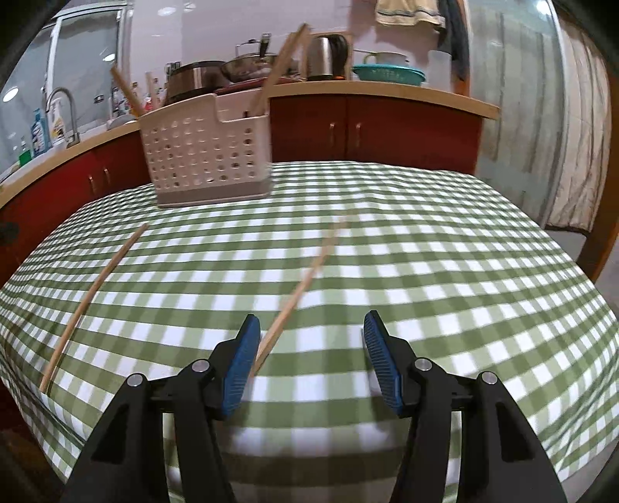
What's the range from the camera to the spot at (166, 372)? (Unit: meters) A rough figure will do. 0.11
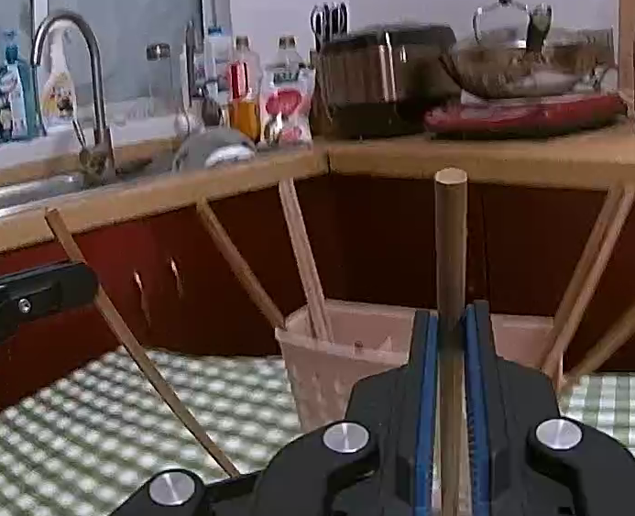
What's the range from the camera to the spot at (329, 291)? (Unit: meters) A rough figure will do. 1.13
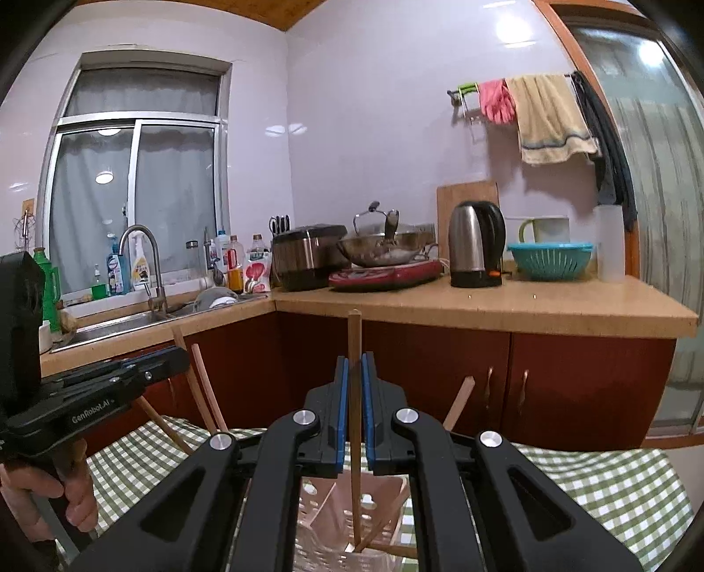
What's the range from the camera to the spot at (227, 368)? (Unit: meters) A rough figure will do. 0.76
